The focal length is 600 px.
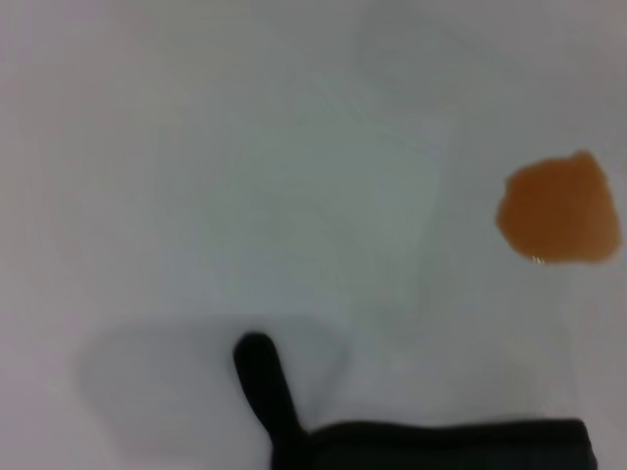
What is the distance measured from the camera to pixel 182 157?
0.274 metres

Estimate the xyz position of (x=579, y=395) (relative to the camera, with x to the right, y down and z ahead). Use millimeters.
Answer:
(105, 64, 239)

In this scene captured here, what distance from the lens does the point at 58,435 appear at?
23.1cm

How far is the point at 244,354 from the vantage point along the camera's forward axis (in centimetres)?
23.9

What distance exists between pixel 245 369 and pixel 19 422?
8.9 cm

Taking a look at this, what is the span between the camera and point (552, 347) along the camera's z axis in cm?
24.6

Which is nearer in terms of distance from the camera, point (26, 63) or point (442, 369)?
point (442, 369)

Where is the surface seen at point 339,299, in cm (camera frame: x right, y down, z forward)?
(1.1, 2.7, 25.2)

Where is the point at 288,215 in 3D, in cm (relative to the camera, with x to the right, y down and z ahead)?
(-1.1, -0.9, 26.5)

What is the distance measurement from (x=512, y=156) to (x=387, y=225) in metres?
0.068

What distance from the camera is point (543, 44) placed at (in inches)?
11.77

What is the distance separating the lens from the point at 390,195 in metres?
0.269

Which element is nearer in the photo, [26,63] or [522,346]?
[522,346]

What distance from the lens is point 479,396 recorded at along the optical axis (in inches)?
9.38

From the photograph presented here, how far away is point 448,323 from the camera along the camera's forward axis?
0.816 ft

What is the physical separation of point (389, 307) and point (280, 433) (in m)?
0.067

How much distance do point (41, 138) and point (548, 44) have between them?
247 millimetres

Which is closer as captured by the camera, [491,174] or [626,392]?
[626,392]

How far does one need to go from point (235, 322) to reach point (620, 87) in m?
0.213

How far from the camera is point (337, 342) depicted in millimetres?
245

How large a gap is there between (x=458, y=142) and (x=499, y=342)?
93 millimetres
